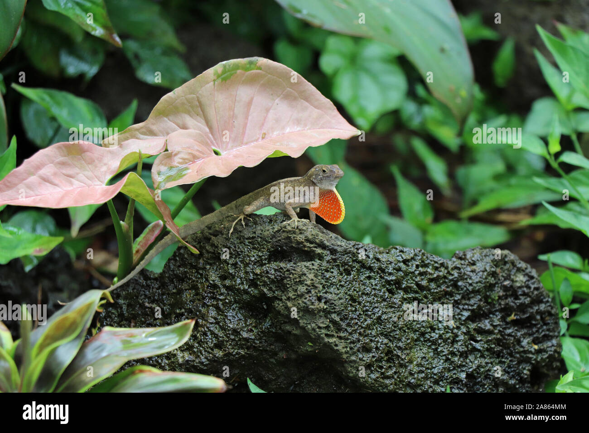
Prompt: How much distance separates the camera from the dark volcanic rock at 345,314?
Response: Maybe 38.8 centimetres.

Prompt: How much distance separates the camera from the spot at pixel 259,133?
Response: Maybe 40.1 centimetres.

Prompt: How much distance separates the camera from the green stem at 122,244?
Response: Maybe 41.6 centimetres.

